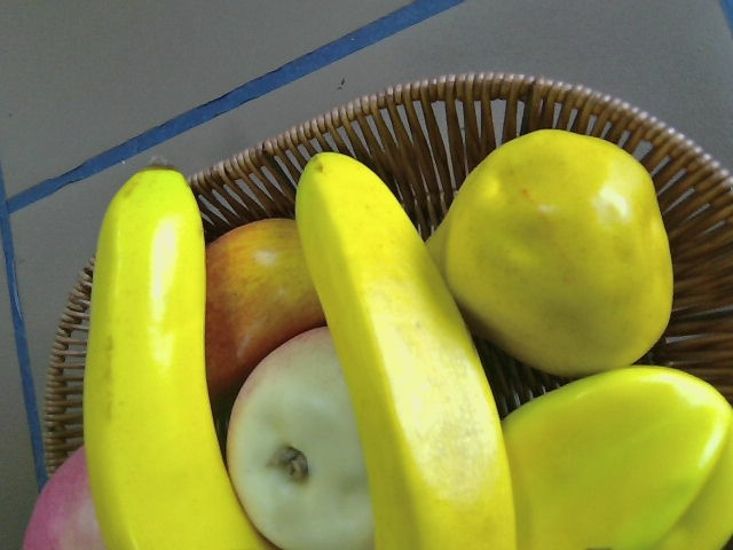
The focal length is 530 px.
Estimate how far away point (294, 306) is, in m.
0.199
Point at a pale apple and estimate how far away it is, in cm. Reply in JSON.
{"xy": [296, 466], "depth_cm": 16.7}
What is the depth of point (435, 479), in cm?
13.2
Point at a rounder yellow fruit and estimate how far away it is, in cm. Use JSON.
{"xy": [548, 246], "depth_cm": 13.9}
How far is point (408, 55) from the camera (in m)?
0.243
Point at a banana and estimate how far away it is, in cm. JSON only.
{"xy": [428, 424], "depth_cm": 13.7}
